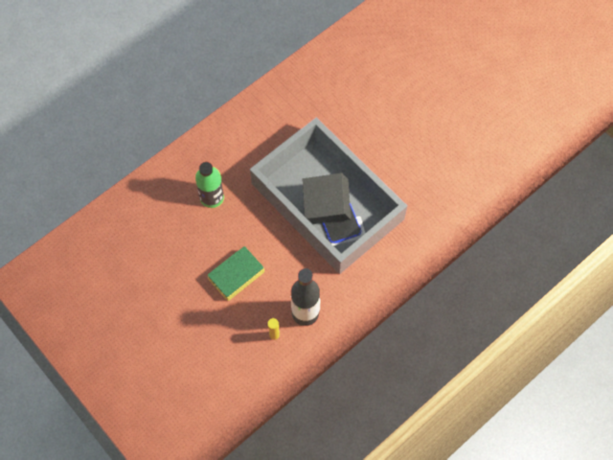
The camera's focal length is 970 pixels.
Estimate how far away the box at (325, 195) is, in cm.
213.0
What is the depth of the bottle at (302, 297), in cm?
194.0
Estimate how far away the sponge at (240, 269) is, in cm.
211.8
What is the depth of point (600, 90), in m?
2.344
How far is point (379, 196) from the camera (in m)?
2.201
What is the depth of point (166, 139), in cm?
329.3
